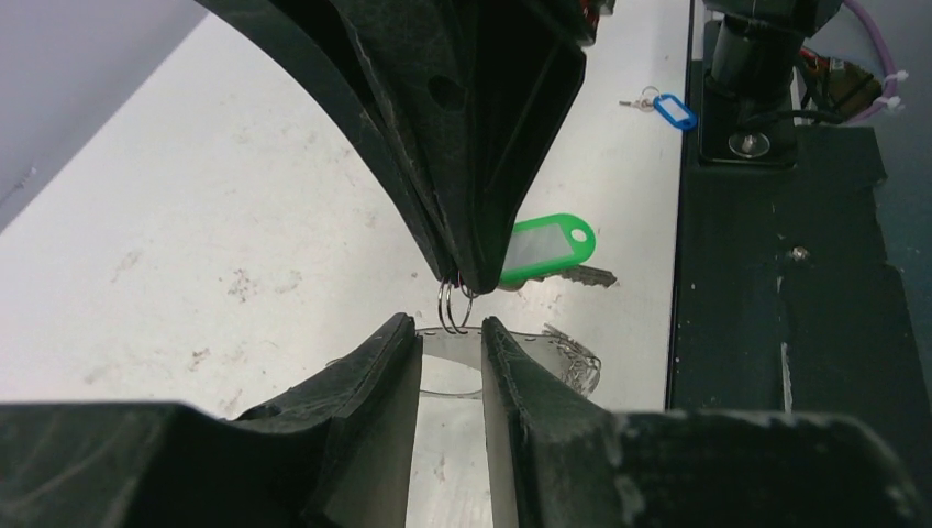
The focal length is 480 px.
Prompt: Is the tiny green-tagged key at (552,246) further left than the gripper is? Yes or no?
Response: no

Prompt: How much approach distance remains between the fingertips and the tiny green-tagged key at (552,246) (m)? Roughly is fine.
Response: 0.03

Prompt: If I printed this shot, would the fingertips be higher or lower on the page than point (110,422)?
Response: higher

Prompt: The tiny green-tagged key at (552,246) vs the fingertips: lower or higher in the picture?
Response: higher

